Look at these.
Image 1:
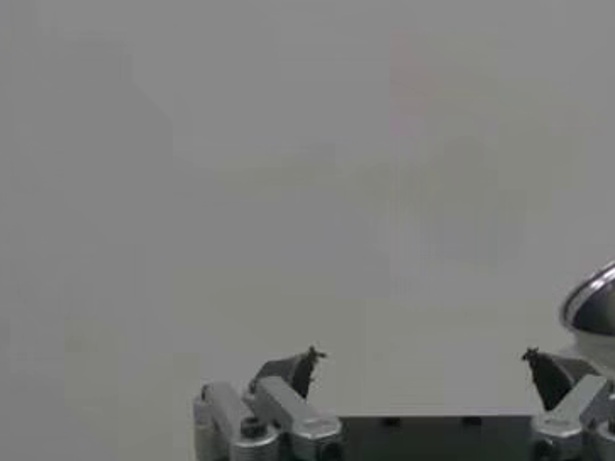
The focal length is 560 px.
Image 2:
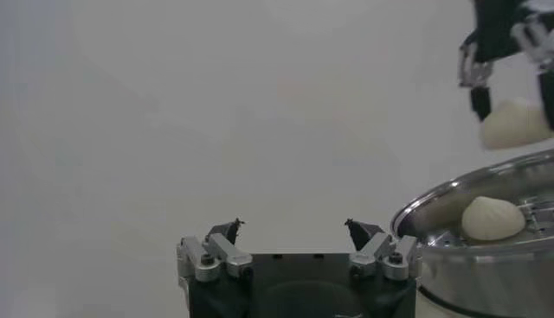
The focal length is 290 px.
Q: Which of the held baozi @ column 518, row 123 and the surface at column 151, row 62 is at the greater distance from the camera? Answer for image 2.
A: The surface at column 151, row 62
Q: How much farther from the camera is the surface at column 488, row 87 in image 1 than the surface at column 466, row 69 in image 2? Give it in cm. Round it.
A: 26 cm
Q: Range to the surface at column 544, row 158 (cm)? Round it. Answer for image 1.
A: Around 61 cm
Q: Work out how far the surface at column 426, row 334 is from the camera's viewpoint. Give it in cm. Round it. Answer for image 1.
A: Around 62 cm
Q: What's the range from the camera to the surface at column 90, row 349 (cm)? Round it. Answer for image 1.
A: Around 63 cm
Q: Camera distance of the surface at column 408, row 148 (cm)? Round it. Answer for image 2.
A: Around 64 cm
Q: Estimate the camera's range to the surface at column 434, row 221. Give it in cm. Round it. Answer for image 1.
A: Around 62 cm
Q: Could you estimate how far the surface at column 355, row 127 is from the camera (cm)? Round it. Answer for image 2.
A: Around 63 cm
